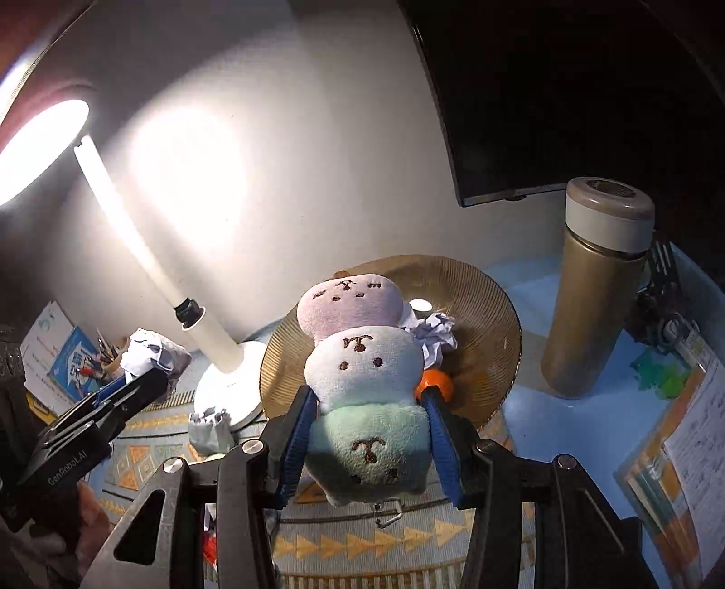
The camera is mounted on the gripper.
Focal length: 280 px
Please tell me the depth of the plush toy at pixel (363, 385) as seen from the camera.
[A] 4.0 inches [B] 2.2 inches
[A] 4.0 inches
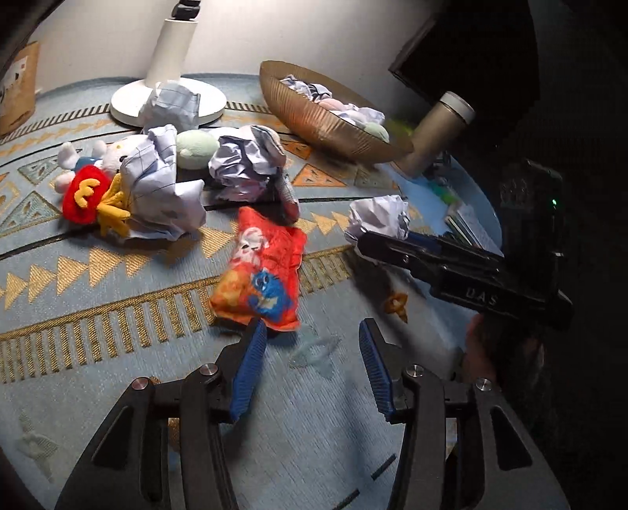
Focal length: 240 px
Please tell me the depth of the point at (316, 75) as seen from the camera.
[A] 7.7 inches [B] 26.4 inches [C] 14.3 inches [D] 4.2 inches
[C] 14.3 inches
